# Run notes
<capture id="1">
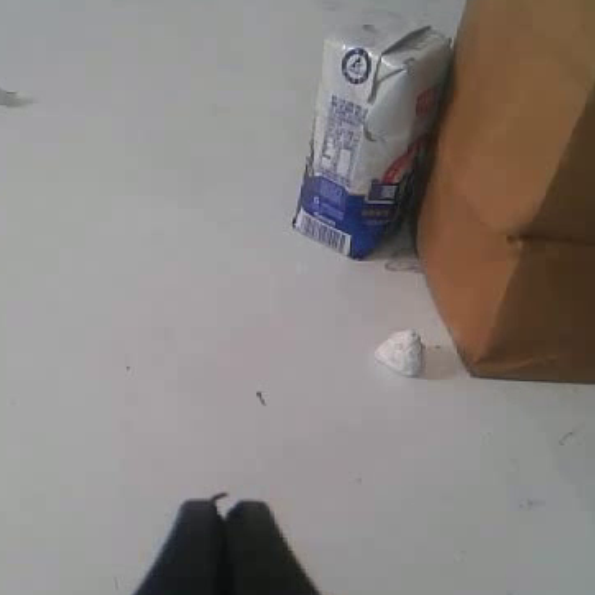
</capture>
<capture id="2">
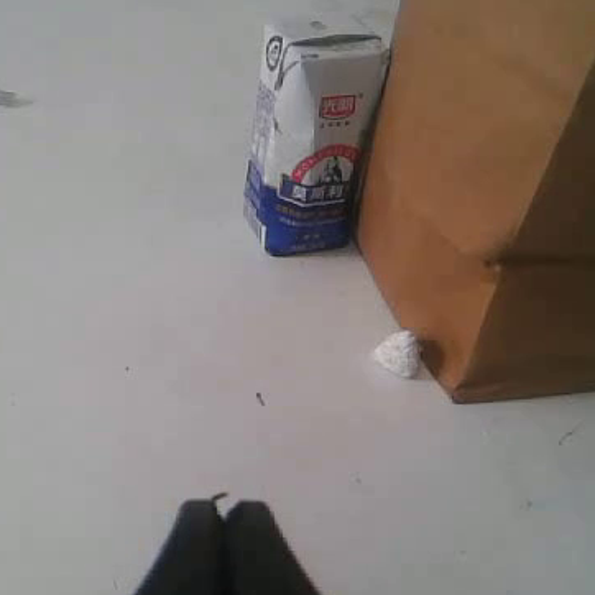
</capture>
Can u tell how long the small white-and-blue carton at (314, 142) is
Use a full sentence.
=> In the real world, the longest dimension of the small white-and-blue carton at (314, 142) is about 4 inches.
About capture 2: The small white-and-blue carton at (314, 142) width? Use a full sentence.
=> From the image, the width of the small white-and-blue carton at (314, 142) is estimated at 2 inches.
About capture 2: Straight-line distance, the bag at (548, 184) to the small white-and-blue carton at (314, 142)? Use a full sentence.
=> The estimated distance from the small white-and-blue carton at (314, 142) to the bag at (548, 184) is 4 inches.
